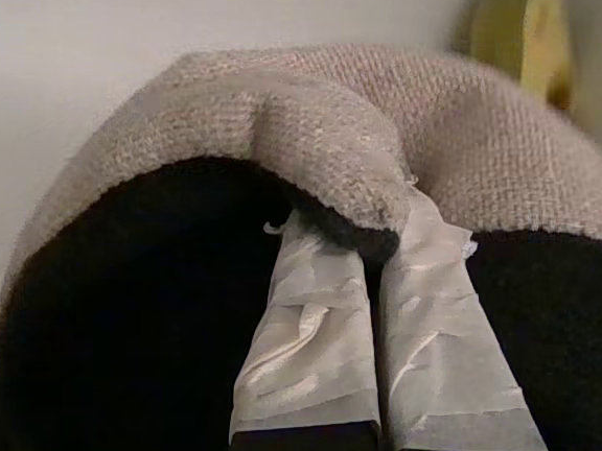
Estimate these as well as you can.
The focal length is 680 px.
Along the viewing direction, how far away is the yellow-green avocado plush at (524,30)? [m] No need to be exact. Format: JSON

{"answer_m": 0.64}

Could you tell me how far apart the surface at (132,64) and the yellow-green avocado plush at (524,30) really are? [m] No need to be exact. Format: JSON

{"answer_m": 0.36}

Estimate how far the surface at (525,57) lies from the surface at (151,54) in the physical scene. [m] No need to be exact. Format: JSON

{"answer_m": 0.35}

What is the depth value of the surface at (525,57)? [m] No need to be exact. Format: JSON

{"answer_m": 0.65}

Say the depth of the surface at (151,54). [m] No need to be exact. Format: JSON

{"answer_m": 0.61}

